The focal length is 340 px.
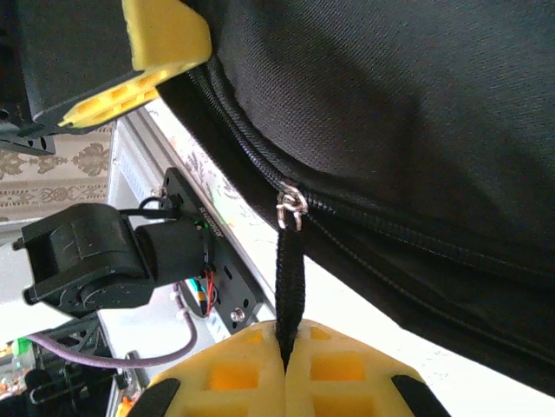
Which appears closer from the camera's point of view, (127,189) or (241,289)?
(241,289)

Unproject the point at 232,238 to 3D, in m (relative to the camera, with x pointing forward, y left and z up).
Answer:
(0.327, 0.046, -0.029)

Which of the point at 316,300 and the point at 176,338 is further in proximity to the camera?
the point at 176,338

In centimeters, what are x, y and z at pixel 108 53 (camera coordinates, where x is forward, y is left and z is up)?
(10.9, 5.6, 5.0)

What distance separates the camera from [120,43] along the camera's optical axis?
110 mm

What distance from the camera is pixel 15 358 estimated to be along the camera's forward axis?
2573mm

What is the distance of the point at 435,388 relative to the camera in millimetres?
190

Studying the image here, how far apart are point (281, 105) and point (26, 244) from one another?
243 millimetres

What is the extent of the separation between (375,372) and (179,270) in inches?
11.02

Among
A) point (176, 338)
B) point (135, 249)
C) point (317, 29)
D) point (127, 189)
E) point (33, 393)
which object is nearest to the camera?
point (317, 29)

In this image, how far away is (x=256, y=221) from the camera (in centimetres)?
29.6

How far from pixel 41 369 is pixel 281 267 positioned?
2.734 metres

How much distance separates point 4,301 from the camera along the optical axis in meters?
0.234

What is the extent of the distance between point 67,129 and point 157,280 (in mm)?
208

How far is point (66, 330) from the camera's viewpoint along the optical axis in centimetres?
328.5

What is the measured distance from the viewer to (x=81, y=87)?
0.107 meters

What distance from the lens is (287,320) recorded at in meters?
0.086
